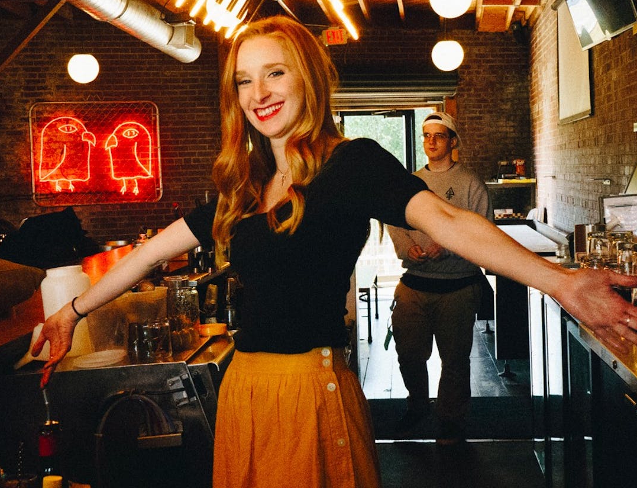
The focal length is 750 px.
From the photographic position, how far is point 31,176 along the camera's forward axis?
907cm

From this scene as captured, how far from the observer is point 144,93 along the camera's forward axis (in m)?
9.14

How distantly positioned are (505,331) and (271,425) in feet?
14.8

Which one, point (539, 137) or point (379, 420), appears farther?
point (539, 137)

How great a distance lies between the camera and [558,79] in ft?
24.6

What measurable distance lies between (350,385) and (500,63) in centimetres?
864

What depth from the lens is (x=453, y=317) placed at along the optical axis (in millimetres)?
4117

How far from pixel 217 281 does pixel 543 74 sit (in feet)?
17.5

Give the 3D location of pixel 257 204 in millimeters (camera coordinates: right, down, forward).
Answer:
(-137, -90, 1683)

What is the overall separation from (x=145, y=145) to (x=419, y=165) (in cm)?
379

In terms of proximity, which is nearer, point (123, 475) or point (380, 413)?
point (123, 475)

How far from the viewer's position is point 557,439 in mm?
3281

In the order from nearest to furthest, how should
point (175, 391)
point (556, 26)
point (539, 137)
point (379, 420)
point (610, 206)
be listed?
point (175, 391), point (610, 206), point (379, 420), point (556, 26), point (539, 137)

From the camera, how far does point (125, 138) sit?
9132mm

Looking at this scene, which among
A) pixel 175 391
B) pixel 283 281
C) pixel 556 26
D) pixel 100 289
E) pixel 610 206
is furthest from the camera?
pixel 556 26

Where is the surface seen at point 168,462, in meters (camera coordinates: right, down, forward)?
(-0.46, 0.66, 2.28)

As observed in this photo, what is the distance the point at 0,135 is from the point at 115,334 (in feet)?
24.5

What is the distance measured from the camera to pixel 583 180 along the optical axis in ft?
21.0

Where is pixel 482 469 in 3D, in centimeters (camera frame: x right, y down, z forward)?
(84, 115, 383)

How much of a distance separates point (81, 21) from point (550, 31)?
18.0 ft

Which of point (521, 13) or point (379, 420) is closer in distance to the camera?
point (379, 420)

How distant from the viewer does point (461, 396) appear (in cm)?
411

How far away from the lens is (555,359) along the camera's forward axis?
127 inches
